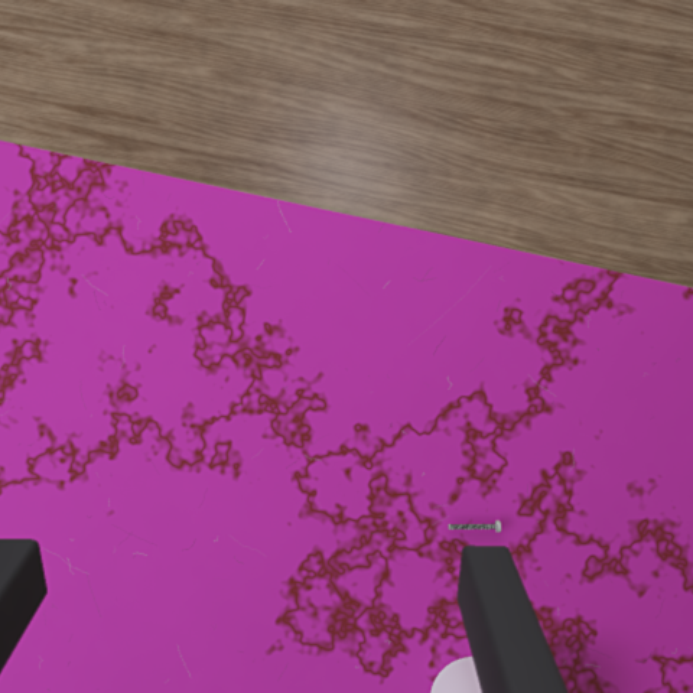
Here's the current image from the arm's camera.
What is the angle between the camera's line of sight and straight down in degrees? 1
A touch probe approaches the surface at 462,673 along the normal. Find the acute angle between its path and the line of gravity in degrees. 90
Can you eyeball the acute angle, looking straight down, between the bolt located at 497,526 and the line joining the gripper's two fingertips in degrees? 2
